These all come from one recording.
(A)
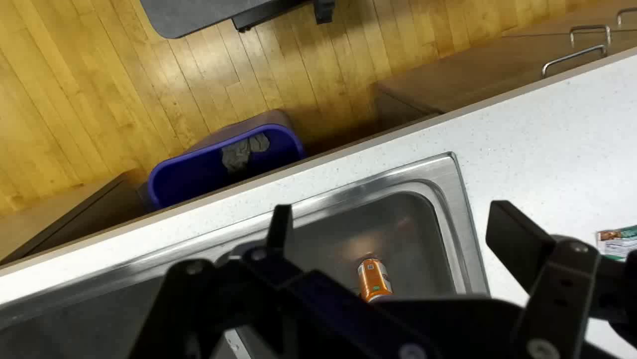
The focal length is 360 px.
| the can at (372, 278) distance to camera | 655 millimeters. |
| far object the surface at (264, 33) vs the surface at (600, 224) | The surface at (264, 33). |
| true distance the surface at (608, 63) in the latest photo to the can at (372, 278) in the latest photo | 474 millimeters. |
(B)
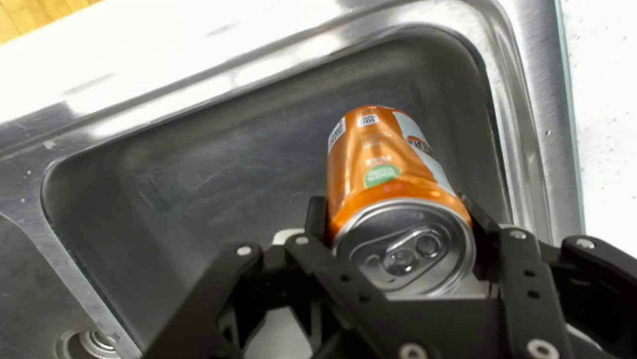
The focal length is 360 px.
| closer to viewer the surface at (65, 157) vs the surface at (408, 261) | The surface at (408, 261). |
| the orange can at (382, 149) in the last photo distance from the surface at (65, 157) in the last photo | 255 millimeters. |
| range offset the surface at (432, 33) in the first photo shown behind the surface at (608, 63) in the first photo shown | 803 millimeters. |
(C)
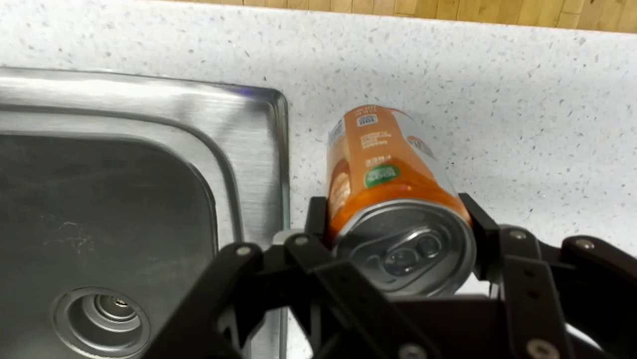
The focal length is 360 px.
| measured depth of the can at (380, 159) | 150 millimeters. |
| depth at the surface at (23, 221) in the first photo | 1113 millimeters. |
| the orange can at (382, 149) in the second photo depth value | 156 millimeters. |
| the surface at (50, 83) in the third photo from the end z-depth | 1276 millimeters. |
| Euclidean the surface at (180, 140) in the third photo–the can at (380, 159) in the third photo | 136 millimeters. |
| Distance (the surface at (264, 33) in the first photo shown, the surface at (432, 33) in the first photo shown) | 592 millimeters. |
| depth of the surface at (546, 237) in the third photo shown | 264 millimeters. |
